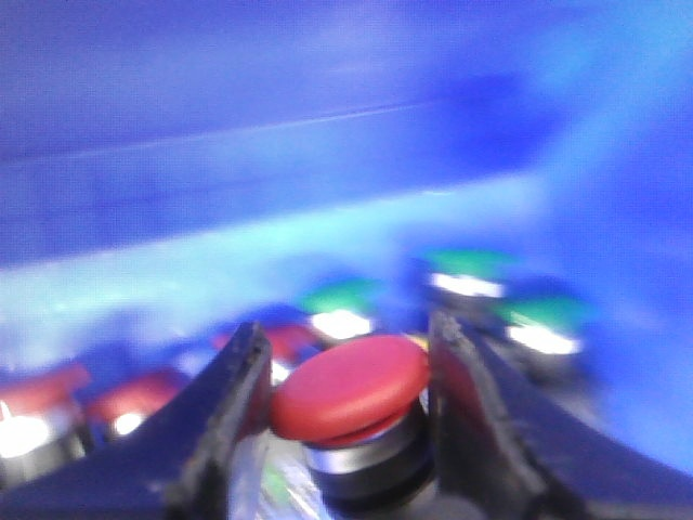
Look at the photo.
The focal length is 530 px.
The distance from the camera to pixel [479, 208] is 11 in.
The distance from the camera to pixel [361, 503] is 3 in.
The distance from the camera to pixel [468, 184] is 11 in.
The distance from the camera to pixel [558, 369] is 9 in.
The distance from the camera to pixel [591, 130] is 8 in.
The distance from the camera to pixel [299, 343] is 9 in.
